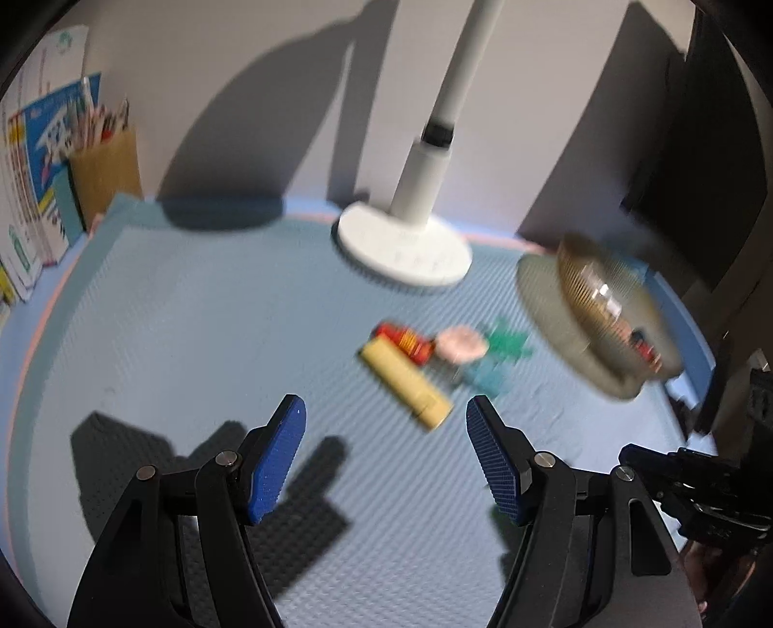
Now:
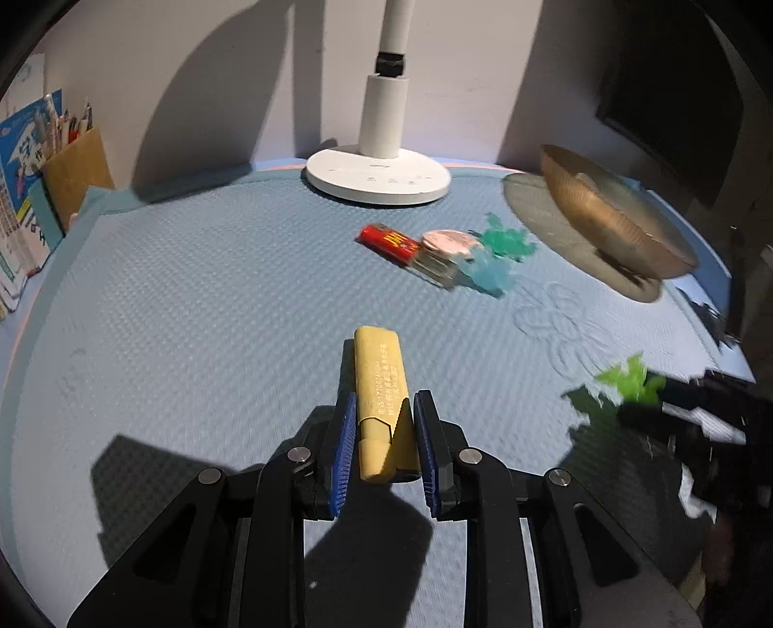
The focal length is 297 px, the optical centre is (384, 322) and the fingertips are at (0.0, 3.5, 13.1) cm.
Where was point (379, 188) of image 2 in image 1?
[404, 266]
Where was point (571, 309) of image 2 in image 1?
[551, 410]
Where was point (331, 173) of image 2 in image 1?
[361, 237]
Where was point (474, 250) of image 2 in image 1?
[478, 356]
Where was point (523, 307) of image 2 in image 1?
[510, 410]
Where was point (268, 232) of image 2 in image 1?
[290, 293]
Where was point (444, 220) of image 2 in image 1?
[458, 311]
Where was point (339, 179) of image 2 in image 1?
[368, 247]
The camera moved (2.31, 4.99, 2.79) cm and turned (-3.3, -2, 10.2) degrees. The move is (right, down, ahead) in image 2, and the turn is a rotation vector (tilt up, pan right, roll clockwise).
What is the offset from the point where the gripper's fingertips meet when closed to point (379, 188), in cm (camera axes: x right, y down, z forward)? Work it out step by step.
In image 1: (404, 266)
Lens distortion: too large to triangulate
Estimated depth ≈ 24.7 cm
Right of the camera ≈ -0.4 cm
Down from the camera ≈ -12.0 cm
From the fingertips = (right, down, depth) - fingertips = (-0.4, -12.0, 24.7) - (0.0, 3.5, 13.1) = (-0.4, -15.5, 11.6) cm
Would the fingertips close on that exact spot? no
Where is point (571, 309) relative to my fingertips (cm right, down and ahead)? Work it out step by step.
In image 1: (551, 410)
Lens distortion: too large to triangulate
Estimated depth ≈ 20.2 cm
Right of the camera ≈ 14.8 cm
Down from the camera ≈ -1.0 cm
From the fingertips = (right, down, depth) - fingertips = (14.8, -1.0, 20.2) - (0.0, 3.5, 13.1) = (14.8, -4.5, 7.1) cm
Would the fingertips close on that exact spot? no
